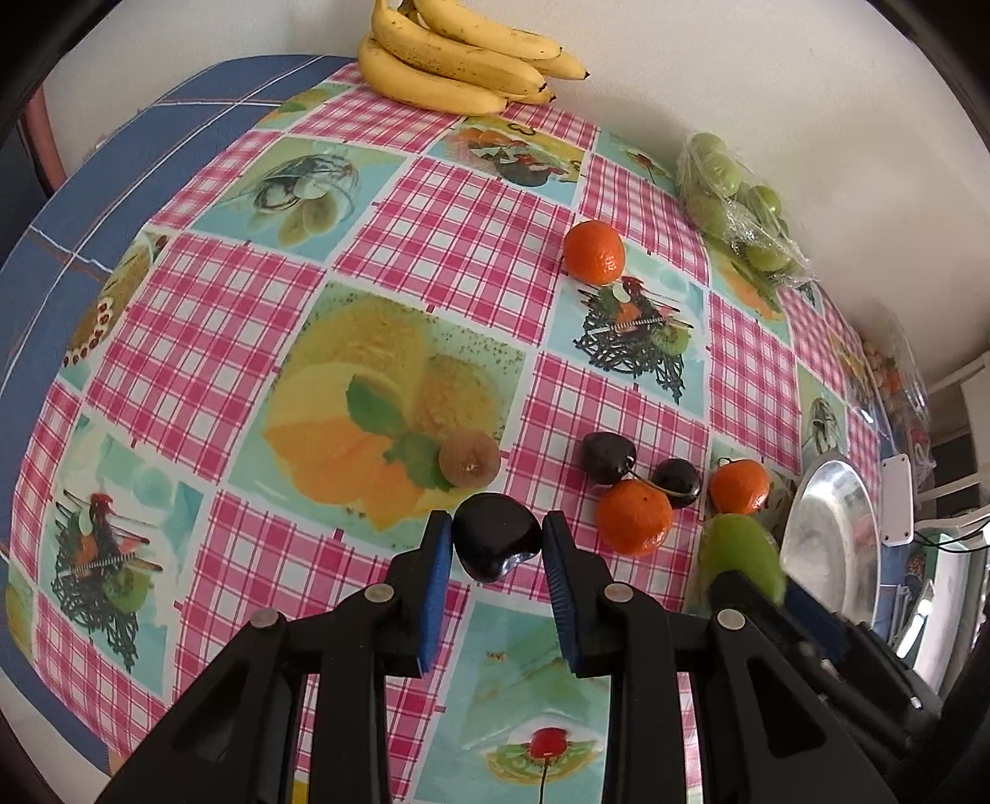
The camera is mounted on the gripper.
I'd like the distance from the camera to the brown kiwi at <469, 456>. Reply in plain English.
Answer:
I'd estimate 15.0 cm.
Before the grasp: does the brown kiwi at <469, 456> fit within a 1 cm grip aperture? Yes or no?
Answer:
No.
